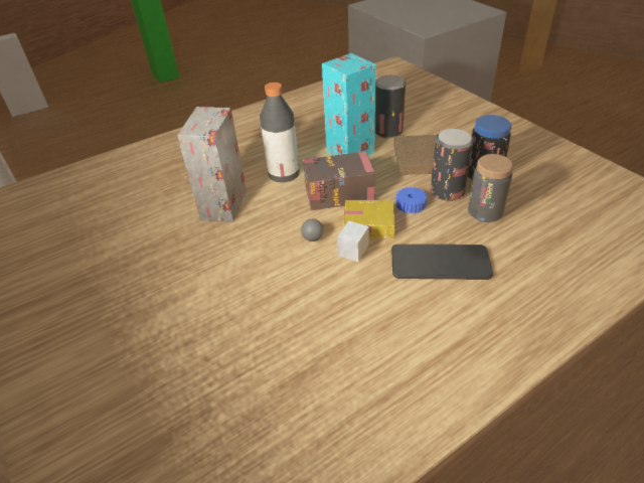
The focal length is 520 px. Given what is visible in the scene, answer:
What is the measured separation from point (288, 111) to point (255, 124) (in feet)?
0.92

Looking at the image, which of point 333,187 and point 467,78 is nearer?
point 333,187

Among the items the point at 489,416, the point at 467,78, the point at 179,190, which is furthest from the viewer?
the point at 467,78

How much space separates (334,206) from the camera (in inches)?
38.20

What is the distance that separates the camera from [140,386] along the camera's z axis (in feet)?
2.32

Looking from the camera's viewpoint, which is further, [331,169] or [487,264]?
[331,169]

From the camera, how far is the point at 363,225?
863 millimetres

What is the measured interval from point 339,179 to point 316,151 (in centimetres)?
21.2

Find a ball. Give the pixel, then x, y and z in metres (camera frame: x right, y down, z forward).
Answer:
[312, 229], at (-0.016, -0.020, 0.877)

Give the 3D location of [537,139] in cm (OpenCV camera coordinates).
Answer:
(47.4, -22.4, 111.3)

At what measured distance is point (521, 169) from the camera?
1033 millimetres

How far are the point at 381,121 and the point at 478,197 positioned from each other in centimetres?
32.9

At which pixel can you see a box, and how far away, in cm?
[415,154], 105.0 cm

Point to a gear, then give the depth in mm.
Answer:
[411, 200], 942 mm

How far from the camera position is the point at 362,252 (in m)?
0.87

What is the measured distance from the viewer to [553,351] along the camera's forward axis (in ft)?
2.32

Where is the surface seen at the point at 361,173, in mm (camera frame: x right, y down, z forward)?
(73, -124, 936)

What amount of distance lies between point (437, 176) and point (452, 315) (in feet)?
0.96

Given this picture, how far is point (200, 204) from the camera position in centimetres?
93.6

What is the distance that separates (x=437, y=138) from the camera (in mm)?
911

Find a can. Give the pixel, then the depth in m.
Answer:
(451, 164), 0.909 m
